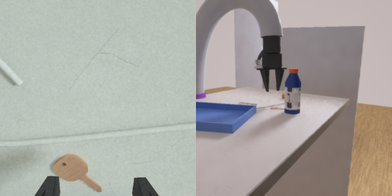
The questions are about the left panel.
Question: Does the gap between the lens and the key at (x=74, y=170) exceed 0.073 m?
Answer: Yes.

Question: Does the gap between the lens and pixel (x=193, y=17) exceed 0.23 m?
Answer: No.

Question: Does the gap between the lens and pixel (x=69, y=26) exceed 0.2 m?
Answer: No.

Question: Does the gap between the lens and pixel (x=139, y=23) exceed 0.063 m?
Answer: Yes.

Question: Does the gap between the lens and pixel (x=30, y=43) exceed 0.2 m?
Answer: No.

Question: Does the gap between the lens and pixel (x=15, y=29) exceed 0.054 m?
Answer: Yes.

